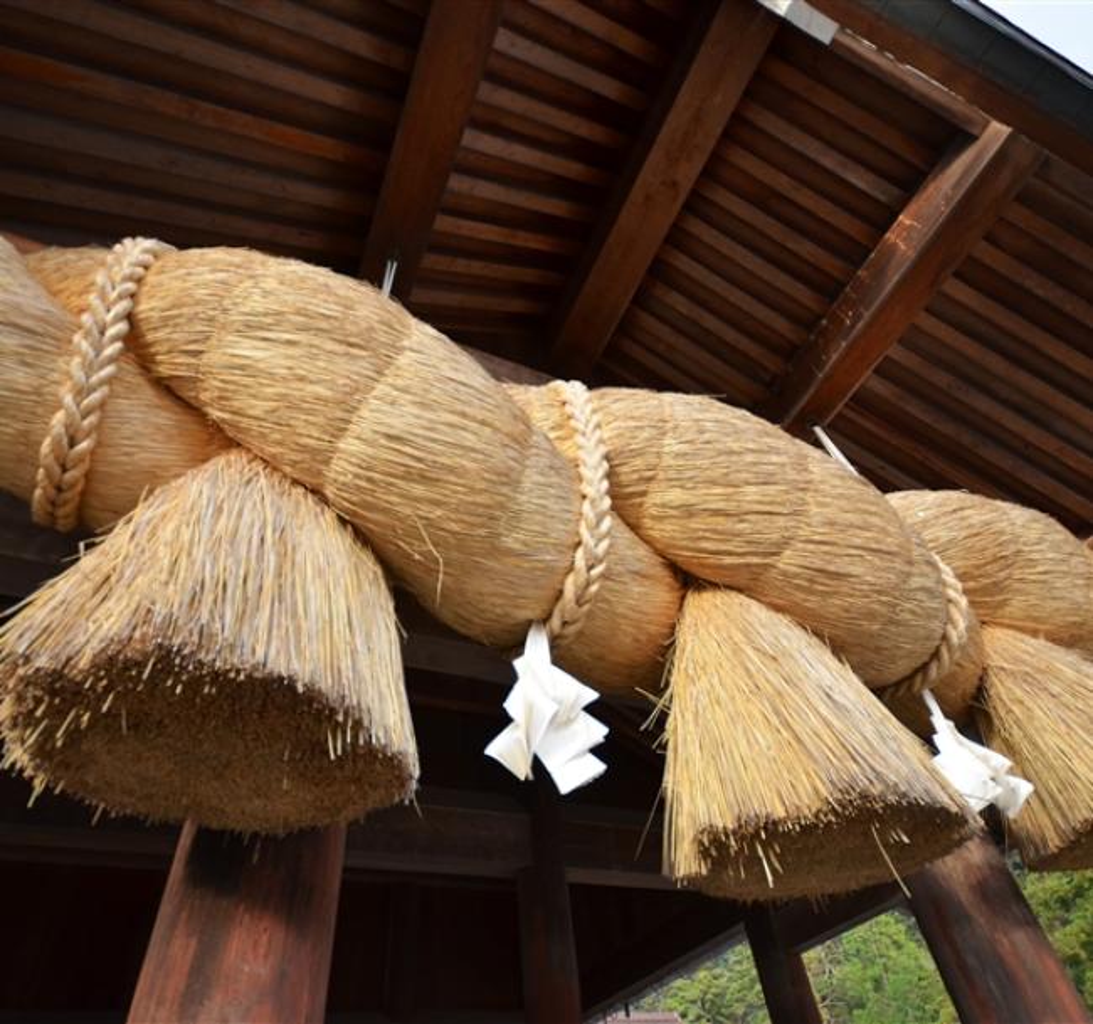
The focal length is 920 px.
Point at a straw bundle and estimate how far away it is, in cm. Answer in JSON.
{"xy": [387, 441], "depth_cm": 289.3}
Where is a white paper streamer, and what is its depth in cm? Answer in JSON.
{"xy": [549, 720], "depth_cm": 303.9}
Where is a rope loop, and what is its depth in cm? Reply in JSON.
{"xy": [88, 384], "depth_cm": 270.7}
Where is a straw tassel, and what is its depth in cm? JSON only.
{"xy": [789, 764], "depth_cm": 290.8}
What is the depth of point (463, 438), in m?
2.974
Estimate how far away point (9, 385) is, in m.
2.647
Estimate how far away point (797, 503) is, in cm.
354.5
